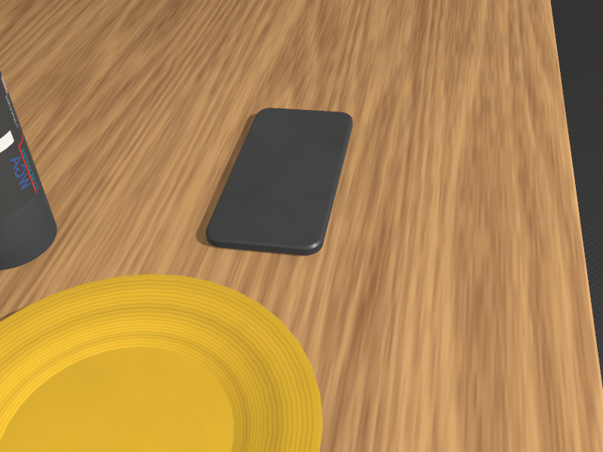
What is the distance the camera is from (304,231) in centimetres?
45.6

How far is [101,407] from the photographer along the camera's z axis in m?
0.369

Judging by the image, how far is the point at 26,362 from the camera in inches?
15.20

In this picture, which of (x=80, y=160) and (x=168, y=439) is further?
(x=80, y=160)

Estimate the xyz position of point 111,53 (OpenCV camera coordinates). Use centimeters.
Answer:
(-17.6, -16.0, 67.1)

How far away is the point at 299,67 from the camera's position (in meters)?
0.632

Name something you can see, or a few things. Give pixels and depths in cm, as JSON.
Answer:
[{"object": "phone", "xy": [283, 183], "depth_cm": 49.5}]

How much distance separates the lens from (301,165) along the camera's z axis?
50.9cm

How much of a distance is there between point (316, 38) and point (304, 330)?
354mm

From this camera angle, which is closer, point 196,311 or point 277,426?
point 277,426

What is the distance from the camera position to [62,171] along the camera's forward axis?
1.749 ft

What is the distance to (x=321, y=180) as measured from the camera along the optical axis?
49.5 centimetres

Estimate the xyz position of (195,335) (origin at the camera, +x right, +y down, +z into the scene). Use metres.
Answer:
(-0.058, 0.060, 0.396)

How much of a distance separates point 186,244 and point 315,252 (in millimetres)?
84

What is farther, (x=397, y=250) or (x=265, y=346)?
(x=397, y=250)

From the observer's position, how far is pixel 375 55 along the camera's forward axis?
64.1 cm

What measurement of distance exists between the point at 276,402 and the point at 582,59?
2.408 metres

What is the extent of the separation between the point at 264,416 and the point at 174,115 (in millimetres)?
306
